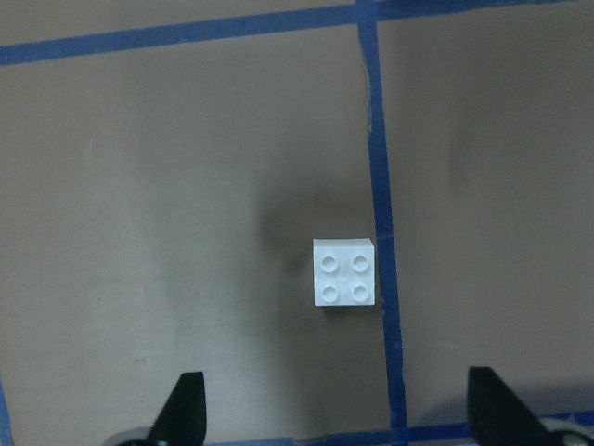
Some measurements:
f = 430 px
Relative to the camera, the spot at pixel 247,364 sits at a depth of 25.4 cm.
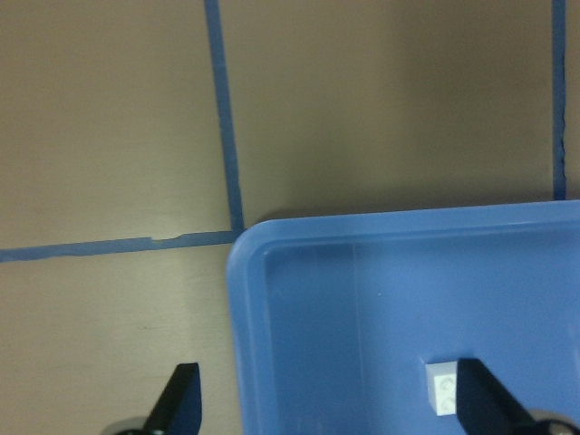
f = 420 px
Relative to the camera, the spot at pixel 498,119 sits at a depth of 30.4 cm.
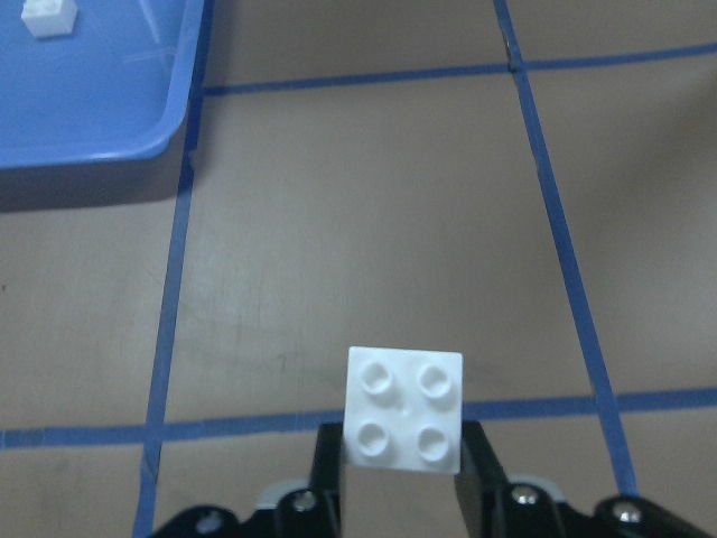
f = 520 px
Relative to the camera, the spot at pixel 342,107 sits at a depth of 37.5 cm.
